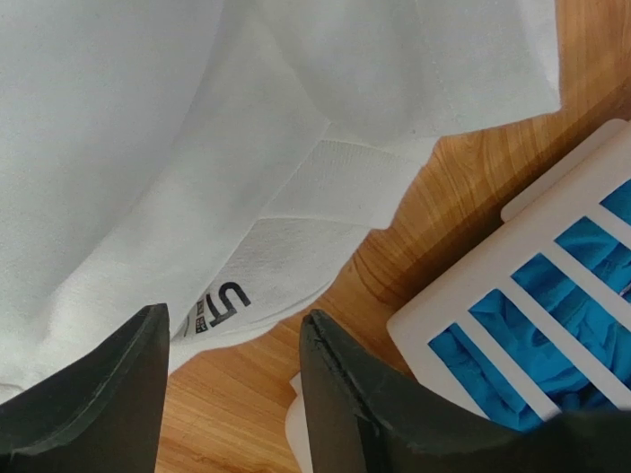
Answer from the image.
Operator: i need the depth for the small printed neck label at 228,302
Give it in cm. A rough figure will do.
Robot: Seen from the camera, the small printed neck label at 228,302 lies at a depth of 18 cm.
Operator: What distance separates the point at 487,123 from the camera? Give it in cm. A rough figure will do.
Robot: From the lens, the point at 487,123 is about 13 cm away.
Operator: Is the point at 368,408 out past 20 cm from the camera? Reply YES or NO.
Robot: NO.
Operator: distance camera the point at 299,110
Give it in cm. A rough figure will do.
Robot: Seen from the camera, the point at 299,110 lies at a depth of 16 cm.
